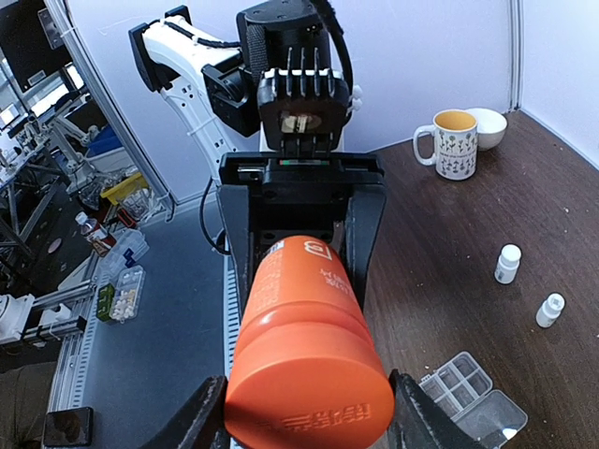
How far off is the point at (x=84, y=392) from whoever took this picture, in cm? 45.9 centimetres
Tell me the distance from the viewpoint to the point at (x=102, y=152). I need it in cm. 83.3 centimetres
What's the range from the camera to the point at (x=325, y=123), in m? 0.129 metres
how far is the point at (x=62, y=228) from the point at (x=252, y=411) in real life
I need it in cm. 368.3 centimetres
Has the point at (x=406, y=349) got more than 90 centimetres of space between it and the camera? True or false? False
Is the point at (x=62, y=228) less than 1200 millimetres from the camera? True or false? False
